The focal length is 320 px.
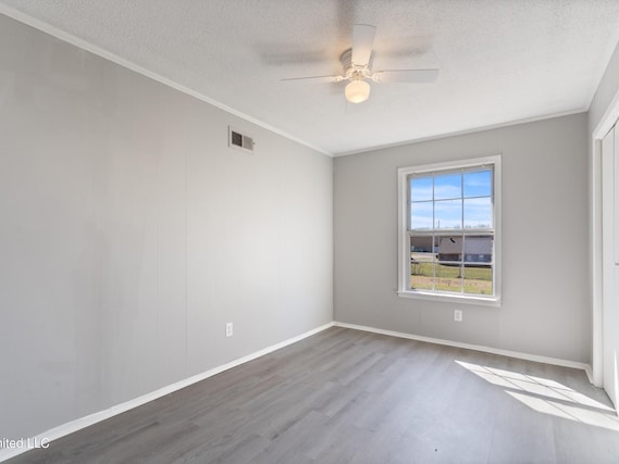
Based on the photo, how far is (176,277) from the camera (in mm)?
2733

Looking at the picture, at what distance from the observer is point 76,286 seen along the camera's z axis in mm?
2118

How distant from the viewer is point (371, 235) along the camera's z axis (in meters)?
4.60

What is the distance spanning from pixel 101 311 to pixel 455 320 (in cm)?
371

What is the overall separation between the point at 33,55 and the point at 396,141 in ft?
12.2

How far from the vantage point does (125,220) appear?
2.40 metres

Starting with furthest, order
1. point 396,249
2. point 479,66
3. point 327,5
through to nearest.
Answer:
point 396,249 → point 479,66 → point 327,5

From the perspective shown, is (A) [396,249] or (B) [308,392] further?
(A) [396,249]

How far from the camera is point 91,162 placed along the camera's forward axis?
2.22 m

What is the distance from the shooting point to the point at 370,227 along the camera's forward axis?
4615 millimetres

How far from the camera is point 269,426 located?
2214mm

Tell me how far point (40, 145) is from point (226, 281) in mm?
1824

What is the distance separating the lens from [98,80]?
2255mm

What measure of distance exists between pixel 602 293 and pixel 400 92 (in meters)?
2.50

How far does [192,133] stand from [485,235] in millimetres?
3410

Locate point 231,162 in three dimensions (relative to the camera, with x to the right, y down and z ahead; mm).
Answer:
(-802, -713, 3278)

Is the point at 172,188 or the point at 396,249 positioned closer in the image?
the point at 172,188

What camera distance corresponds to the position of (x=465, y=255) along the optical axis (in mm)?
3964

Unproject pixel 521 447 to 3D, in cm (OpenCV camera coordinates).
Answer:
(132, 134, 202)

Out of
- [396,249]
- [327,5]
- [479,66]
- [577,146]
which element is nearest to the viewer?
[327,5]

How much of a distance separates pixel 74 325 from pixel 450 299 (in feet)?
12.5

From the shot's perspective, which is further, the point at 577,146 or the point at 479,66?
the point at 577,146

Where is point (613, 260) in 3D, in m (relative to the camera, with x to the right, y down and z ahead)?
(2.32, 0.22, 2.51)
